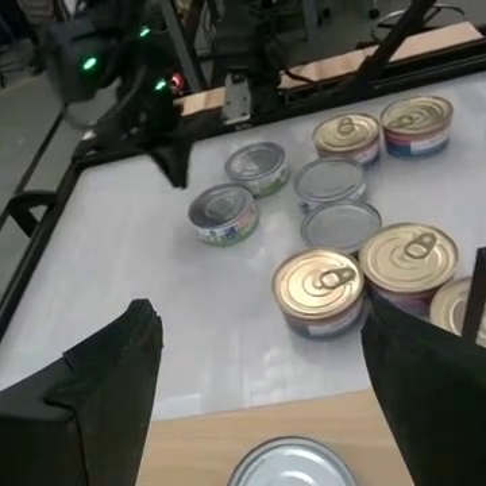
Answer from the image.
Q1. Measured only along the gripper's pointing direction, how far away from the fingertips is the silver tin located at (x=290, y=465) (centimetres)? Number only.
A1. 13

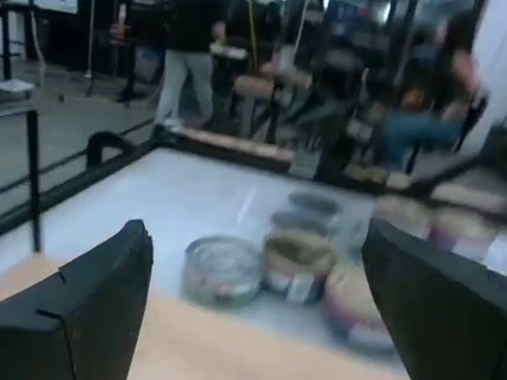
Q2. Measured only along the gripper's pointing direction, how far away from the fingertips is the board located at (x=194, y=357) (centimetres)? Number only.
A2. 12

